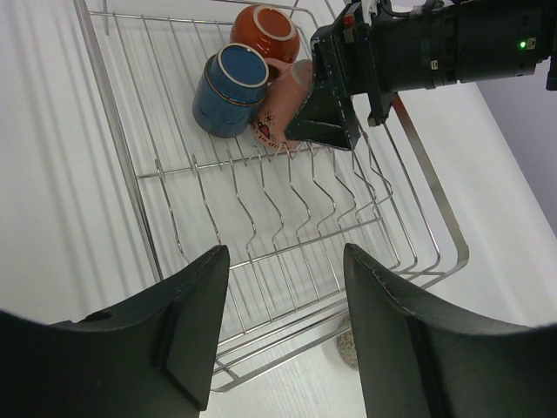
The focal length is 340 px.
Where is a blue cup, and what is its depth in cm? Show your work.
Position in the image: (231, 91)
Edges: (214, 135), (247, 47)
Apparent span = √((247 − 214)² + (135 − 47)²) = 94 px
Actual span ≈ 9.5 cm
Depth = focal length × actual span / apparent span = 340 × 9.5 / 94 = 34.4 cm
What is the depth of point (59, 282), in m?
0.285
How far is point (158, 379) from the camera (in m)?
0.071
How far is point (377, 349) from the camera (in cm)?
9.5
